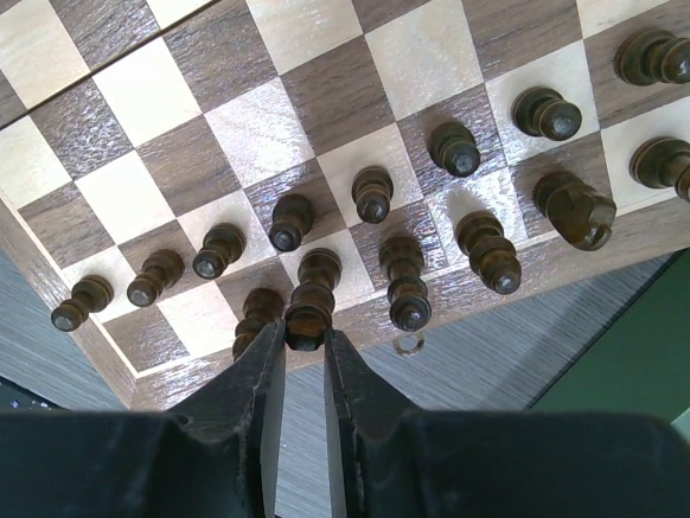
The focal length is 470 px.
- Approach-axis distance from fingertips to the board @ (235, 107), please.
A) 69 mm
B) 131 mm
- A
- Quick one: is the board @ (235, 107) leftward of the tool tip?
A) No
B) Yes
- B
